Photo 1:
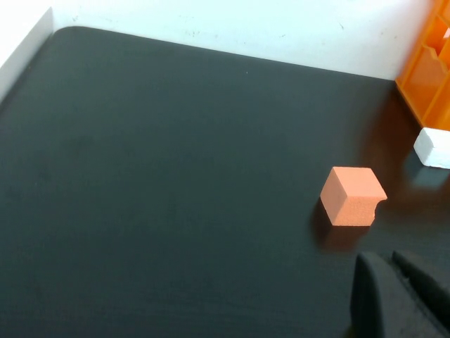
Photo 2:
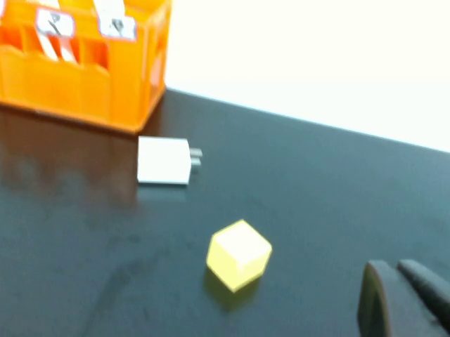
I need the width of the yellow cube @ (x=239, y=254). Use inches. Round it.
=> 2 inches
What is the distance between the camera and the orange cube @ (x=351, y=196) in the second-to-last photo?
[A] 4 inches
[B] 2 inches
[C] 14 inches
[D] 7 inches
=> C
